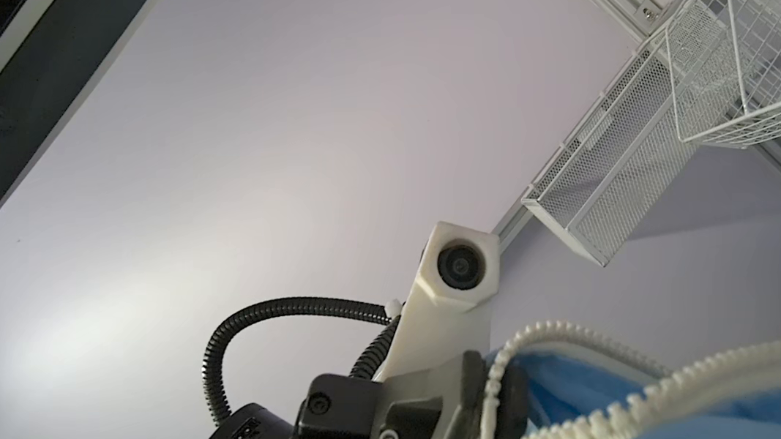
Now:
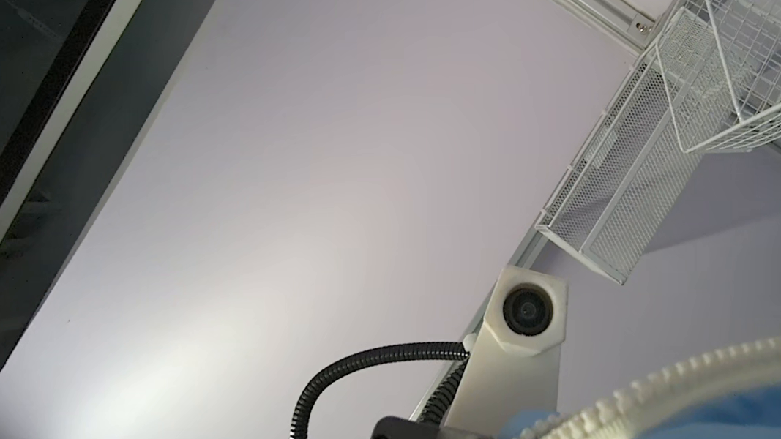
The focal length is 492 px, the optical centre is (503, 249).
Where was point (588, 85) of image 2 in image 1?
[589, 65]
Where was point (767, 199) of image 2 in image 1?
[750, 201]
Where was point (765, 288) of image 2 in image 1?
[737, 288]
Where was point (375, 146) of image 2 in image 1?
[364, 98]
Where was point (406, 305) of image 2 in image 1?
[382, 265]
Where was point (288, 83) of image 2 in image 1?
[278, 19]
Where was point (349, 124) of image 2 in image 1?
[339, 72]
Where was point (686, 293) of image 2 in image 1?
[661, 284]
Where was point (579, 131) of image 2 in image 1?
[574, 110]
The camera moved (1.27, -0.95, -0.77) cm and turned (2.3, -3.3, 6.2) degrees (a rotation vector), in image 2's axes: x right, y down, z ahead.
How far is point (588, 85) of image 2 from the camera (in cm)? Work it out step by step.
In image 1: (589, 65)
Lens distortion: small, but non-square pixels can throw off triangulation
Estimated depth ≈ 65.9 cm
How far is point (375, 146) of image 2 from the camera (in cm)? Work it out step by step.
In image 1: (364, 98)
Lens distortion: small, but non-square pixels can throw off triangulation
Estimated depth ≈ 67.3 cm
